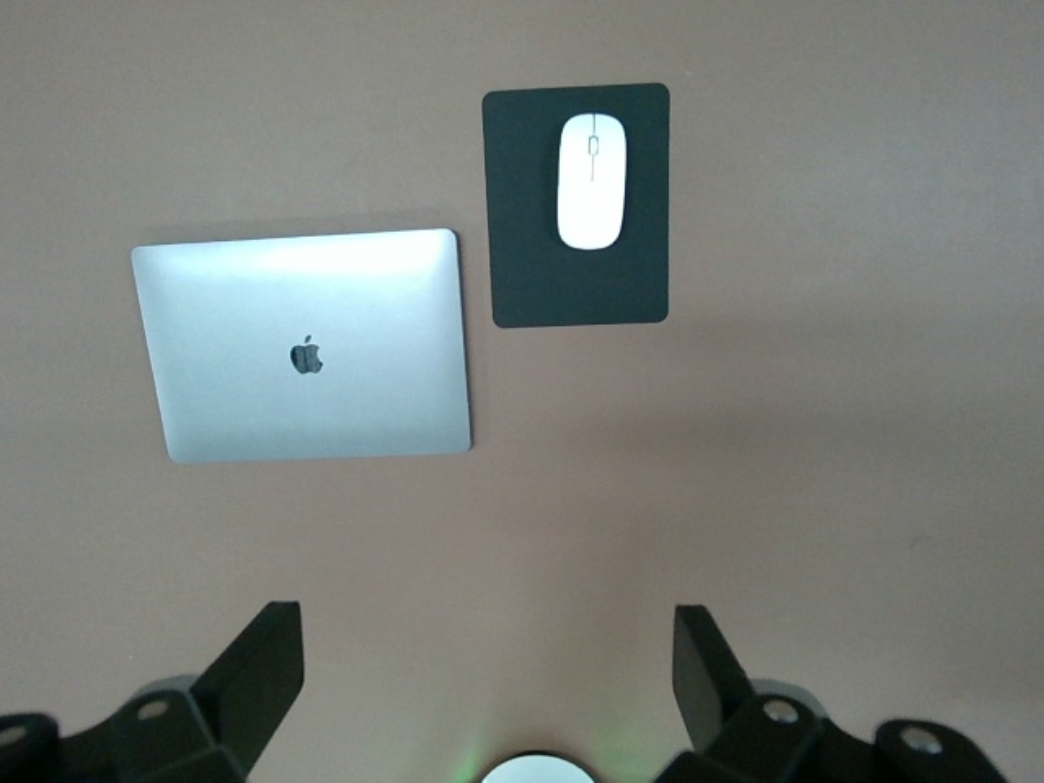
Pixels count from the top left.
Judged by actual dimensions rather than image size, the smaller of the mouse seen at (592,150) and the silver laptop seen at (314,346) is the mouse.
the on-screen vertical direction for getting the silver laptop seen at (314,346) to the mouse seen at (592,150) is up
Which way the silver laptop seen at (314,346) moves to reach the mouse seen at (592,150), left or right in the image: right.
